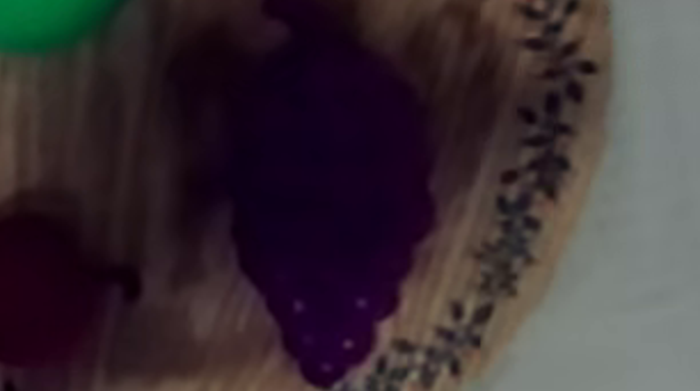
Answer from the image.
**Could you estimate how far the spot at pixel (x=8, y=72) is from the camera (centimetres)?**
28.0

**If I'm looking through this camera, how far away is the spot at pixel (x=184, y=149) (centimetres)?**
29.4

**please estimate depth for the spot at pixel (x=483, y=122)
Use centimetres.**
30.2

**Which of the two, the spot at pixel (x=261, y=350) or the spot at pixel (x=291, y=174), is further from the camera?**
spot at pixel (x=261, y=350)

